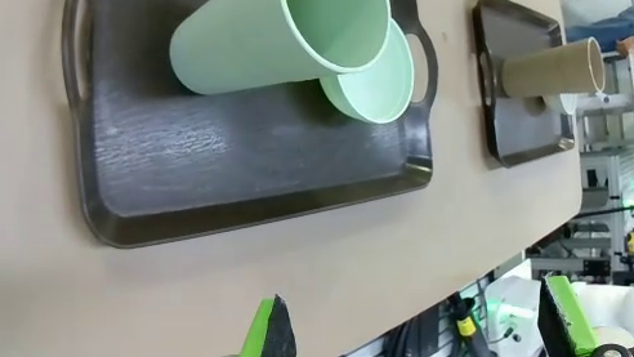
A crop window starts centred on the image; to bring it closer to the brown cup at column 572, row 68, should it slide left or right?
right

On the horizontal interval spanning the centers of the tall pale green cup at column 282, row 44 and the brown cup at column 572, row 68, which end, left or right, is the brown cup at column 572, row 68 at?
right

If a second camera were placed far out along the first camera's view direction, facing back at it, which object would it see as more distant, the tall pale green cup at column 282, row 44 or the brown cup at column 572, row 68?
the tall pale green cup

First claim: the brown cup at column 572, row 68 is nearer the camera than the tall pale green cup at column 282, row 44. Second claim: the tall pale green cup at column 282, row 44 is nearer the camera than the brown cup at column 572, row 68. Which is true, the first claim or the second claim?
the second claim

